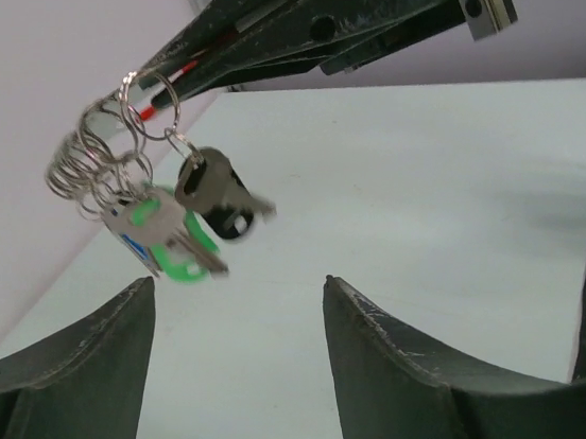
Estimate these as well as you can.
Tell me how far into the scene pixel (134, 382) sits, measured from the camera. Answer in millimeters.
Estimated at 114 millimeters.

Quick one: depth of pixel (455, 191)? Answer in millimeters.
Depth: 603 millimeters.

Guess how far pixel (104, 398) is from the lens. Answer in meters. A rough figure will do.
Somewhere near 0.09 meters.

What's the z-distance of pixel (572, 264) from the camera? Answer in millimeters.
The camera is 490 millimeters from pixel (572, 264).

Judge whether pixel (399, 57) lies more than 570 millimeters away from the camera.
Yes.

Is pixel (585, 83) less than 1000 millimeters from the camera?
Yes.

